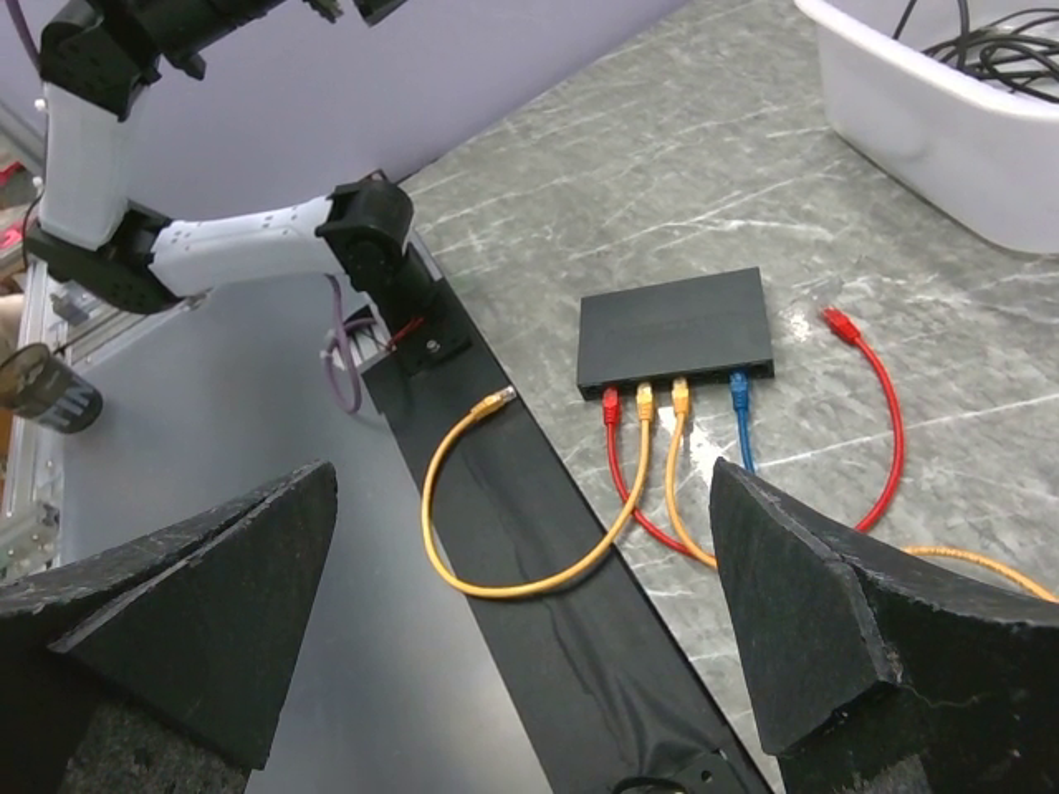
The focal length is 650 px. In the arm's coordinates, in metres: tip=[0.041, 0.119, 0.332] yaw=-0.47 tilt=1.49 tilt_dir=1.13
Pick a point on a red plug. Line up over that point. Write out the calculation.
Red plug: at (839, 323)
Going straight down, the gripper lands at: (719, 707)
Offset right in the picture ≈ 0.134 m
Offset up in the picture ≈ 0.271 m
Picture right, in the arm's axes = (cos(yaw), sin(yaw)) = (cos(-0.47), sin(-0.47)) = (0.892, -0.453)
Picture up, in the arm's axes = (-sin(yaw), cos(yaw)) = (0.453, 0.892)
Move = offset right · picture right + offset up · picture up = 0.134 · (0.892, -0.453) + 0.271 · (0.453, 0.892) = (0.242, 0.181) m
New position = tip + move = (0.041, 0.119) + (0.242, 0.181) = (0.283, 0.300) m
Length of the move = √(0.242² + 0.181²) = 0.302 m
Lined up already (within 0.02 m)? 0.302 ≥ 0.02, so no
